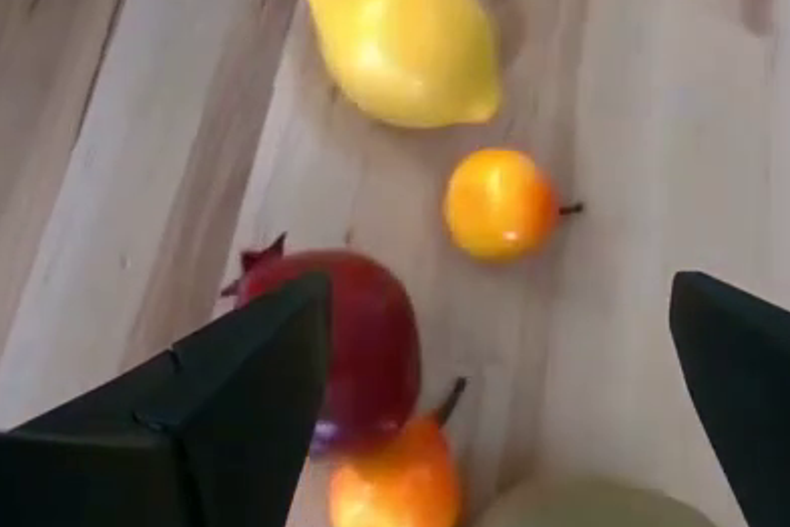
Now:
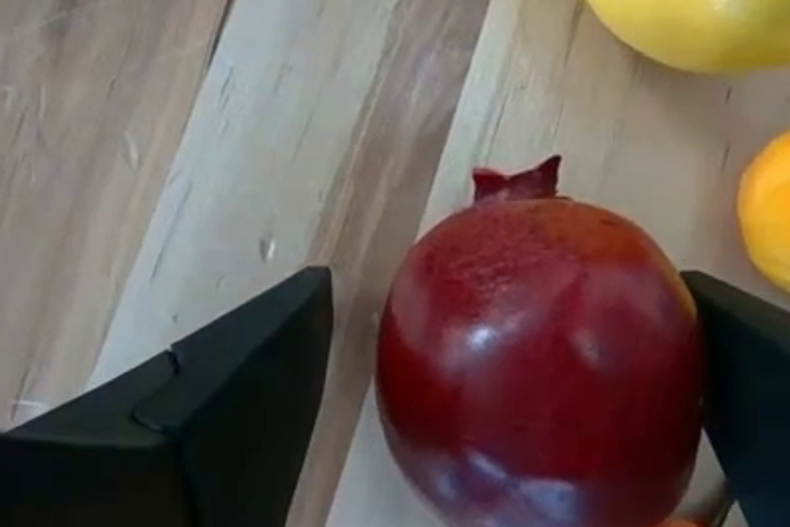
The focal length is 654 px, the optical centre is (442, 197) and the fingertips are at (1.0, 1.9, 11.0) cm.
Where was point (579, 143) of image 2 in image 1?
[340, 172]
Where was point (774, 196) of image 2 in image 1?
[458, 197]
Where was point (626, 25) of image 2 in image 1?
[358, 100]
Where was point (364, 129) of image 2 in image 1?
[191, 174]
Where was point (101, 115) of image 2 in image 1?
out of view
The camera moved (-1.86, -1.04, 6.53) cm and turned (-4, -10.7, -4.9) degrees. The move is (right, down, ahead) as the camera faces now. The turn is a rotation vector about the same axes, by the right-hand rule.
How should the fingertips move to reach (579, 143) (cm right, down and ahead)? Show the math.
In image 1: (340, 172)
Lens distortion: small
With the camera's turn undone = (340, 172) rotated by (4, 10.7, 4.9) degrees = (467, 123)
Disparity in x = 467 - 579 = -112 px
Pixels from centre = 467 - 442 = 25 px
Depth = (focal length * move right - pixels from centre * move ahead) / disparity = (654 * (-1.86) - 25 * 6.53) / (-112) = (-1216.44 - 163.25) / (-112) = -1379.69 / (-112) = 12.3 cm
Right of the camera = (x - centre x) * depth / focal length = (579 - 442) * 12.3 / 654 = 2.6 cm
Down from the camera = (y - centre y) * depth / focal length = (143 - 197) * 12.3 / 654 = -1.0 cm
Offset = (right, down, depth) - fingertips = (2.6, -1.0, 12.3) - (1.0, 1.9, 11.0) = (1.6, -2.9, 1.3) cm
Between the fingers? no
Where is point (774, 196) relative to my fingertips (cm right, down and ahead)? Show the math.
In image 1: (458, 197)
Lens distortion: small
With the camera's turn undone = (458, 197) rotated by (4, 10.7, 4.9) degrees = (584, 157)
Disparity in x = 584 - 774 = -190 px
Pixels from centre = 584 - 442 = 142 px
Depth = (focal length * move right - pixels from centre * move ahead) / disparity = (654 * (-1.86) - 142 * 6.53) / (-190) = (-1216.44 - 927.26) / (-190) = -2143.7 / (-190) = 11.3 cm
Right of the camera = (x - centre x) * depth / focal length = (774 - 442) * 11.3 / 654 = 5.7 cm
Down from the camera = (y - centre y) * depth / focal length = (196 - 197) * 11.3 / 654 = 0.0 cm
Offset = (right, down, depth) - fingertips = (5.7, 0.0, 11.3) - (1.0, 1.9, 11.0) = (4.7, -1.9, 0.3) cm
Between the fingers? maybe
